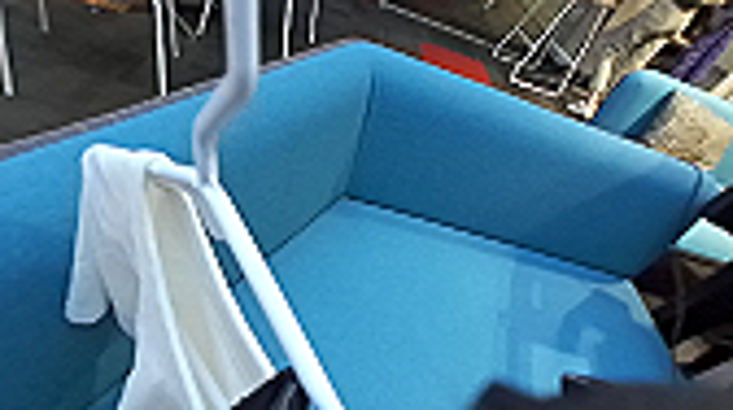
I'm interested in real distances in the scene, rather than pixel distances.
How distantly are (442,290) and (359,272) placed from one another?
19.0 cm

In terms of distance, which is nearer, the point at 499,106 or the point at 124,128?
the point at 124,128

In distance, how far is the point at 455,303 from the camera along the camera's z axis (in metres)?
0.839

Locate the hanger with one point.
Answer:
[237,224]

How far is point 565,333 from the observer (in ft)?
2.881

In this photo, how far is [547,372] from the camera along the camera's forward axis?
31.18 inches

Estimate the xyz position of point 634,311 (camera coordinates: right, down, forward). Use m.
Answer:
(0.711, 0.250, 1.011)

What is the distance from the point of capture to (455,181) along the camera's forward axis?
0.929m

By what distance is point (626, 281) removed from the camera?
1089 millimetres

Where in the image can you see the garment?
(124, 276)

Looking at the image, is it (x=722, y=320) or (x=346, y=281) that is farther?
(x=722, y=320)

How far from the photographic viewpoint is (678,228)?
98.2 centimetres

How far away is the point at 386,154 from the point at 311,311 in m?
0.394

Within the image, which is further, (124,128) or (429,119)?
(429,119)

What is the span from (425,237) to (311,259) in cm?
29.7

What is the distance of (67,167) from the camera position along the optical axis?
1.174 ft

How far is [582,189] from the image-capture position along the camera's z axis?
93.0 centimetres

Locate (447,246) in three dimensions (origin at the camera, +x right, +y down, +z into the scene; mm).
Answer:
(208, 74, 947)

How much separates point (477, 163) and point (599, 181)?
0.295 metres
